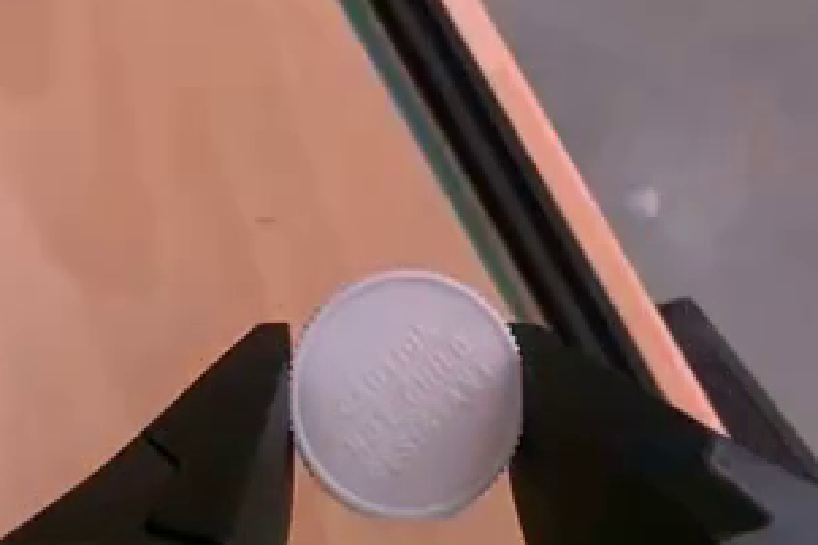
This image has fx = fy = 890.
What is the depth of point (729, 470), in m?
0.070
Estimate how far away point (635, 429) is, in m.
0.078
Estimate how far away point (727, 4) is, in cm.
133.9
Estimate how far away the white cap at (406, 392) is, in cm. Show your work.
Real span ≈ 2.6 cm
Endpoints: (406, 272), (406, 516)
Span in pixels = 516 − 272 = 244 px
Distance = focal length × real span / span in pixels = 890 × 2.6 / 244 = 9.5 cm
